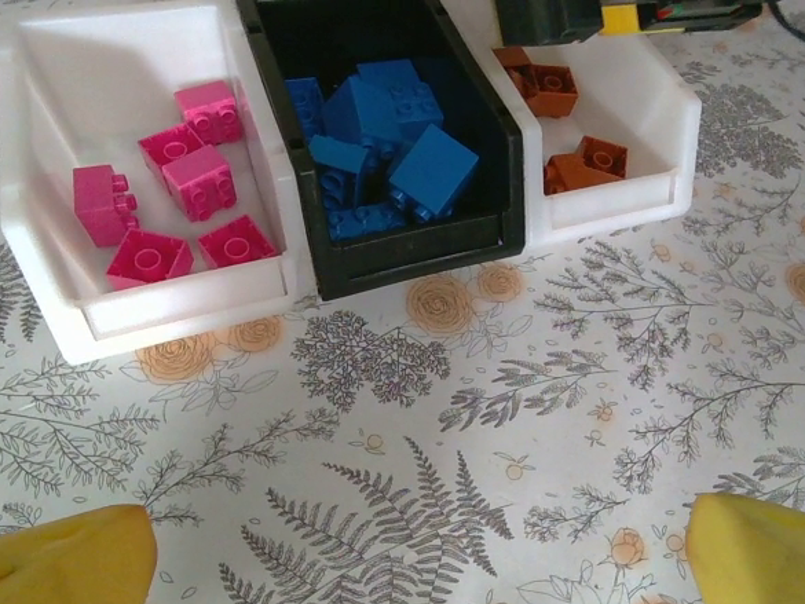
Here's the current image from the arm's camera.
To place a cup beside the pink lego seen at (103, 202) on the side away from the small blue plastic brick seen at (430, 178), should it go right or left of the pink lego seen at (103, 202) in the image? Left.
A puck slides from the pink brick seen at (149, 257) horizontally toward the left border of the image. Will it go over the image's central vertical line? No.
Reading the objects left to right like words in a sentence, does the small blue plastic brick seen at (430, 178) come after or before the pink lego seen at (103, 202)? After.
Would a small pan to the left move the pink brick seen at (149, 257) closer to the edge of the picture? No.
